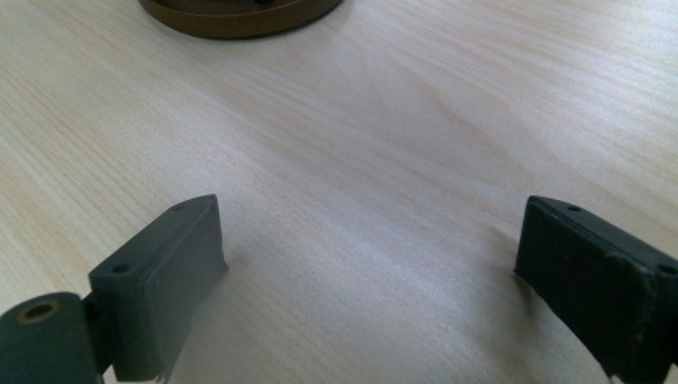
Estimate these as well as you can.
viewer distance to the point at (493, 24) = 5.9 inches
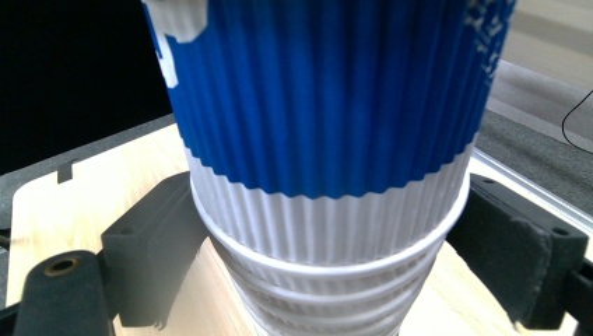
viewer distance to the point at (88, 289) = 2.2 inches
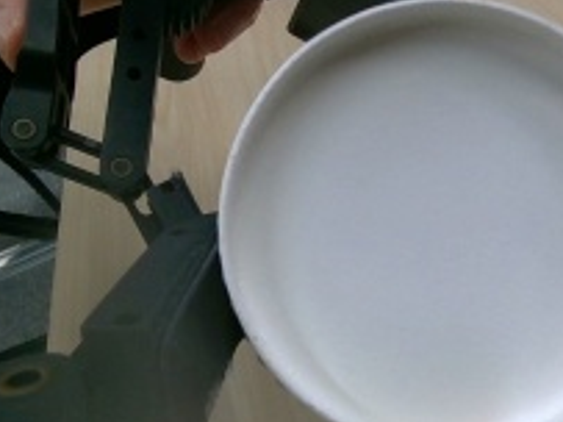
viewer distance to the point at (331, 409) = 2.9 inches
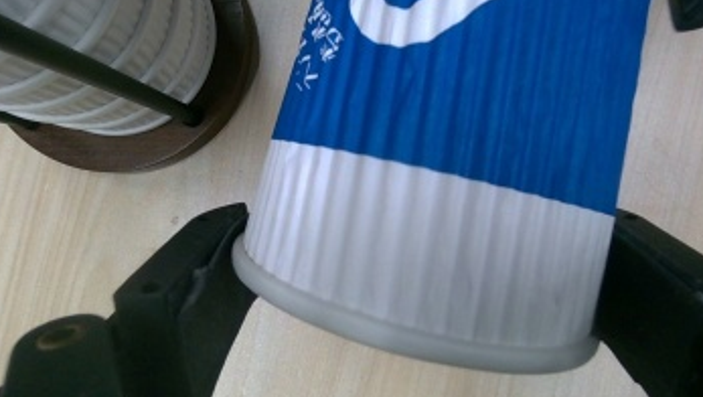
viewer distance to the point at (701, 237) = 6.9 inches
